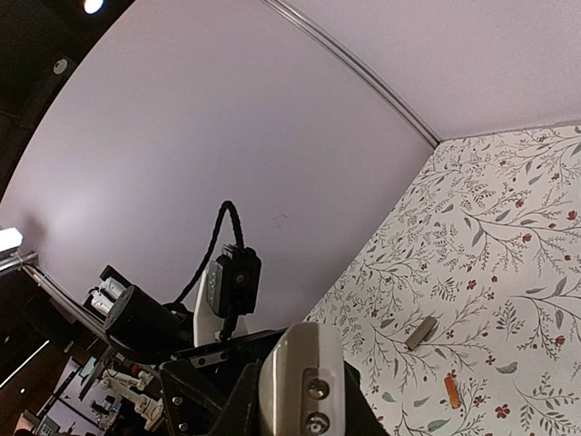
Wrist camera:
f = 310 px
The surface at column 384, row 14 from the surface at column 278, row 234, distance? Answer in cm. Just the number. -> 57.9
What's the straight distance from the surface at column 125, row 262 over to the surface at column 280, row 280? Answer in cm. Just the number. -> 42.1
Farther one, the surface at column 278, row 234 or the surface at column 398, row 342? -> surface at column 278, row 234
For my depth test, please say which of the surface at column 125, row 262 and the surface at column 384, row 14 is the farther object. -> surface at column 125, row 262
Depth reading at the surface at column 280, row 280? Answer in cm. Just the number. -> 80.8
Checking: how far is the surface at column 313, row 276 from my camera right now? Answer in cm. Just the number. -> 81.9
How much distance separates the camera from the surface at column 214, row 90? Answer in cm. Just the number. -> 72.8
